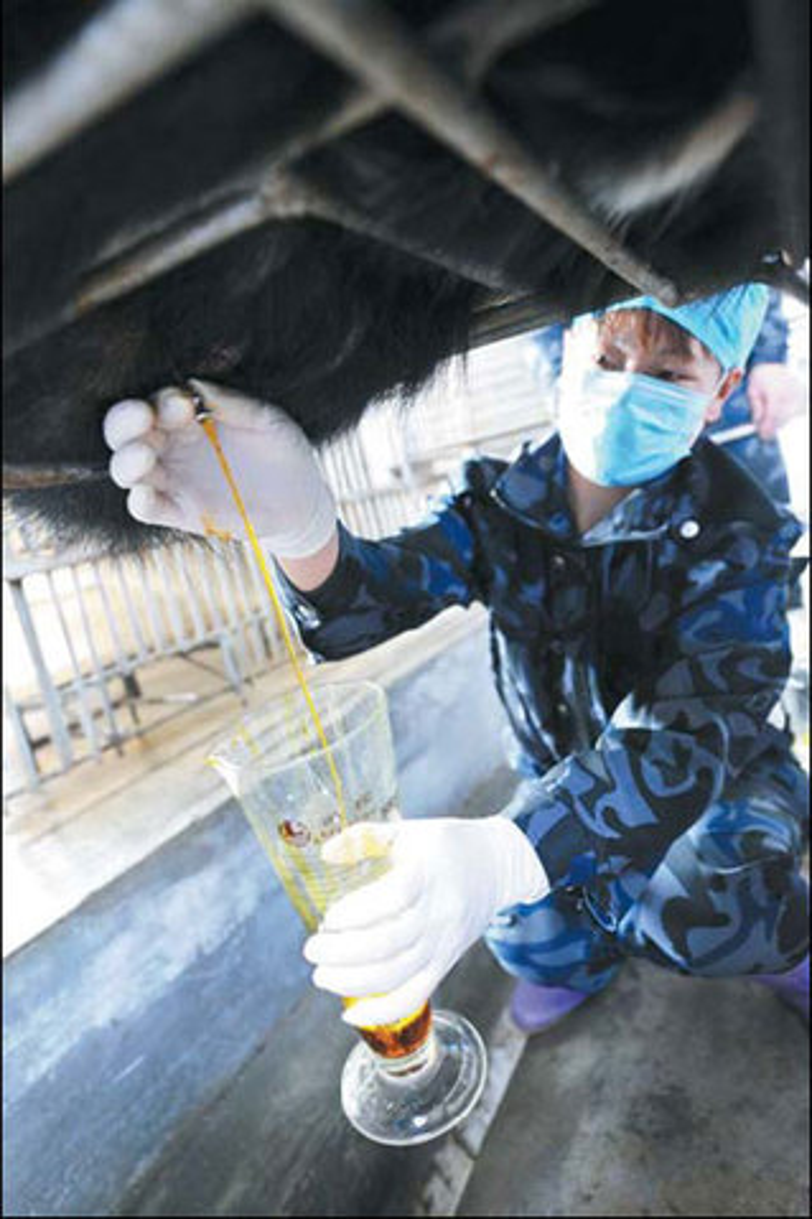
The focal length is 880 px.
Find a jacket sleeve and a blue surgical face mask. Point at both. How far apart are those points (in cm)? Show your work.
Jacket sleeve: at (673, 726), depth ≈ 87.3 cm
Blue surgical face mask: at (627, 426), depth ≈ 88.4 cm
Gap in the image plane ≈ 30.3 cm
Depth gap = 88.4 - 87.3 = 1.1 cm
Straight-line distance = √(gap in the image plane² + depth gap²) = √(30.3² + 1.1²) = 30.3 cm
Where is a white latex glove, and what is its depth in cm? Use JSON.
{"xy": [421, 909], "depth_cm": 68.2}
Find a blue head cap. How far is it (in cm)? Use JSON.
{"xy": [716, 319], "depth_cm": 85.5}
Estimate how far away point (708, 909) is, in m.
1.061
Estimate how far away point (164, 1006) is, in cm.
111.5
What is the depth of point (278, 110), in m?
0.312
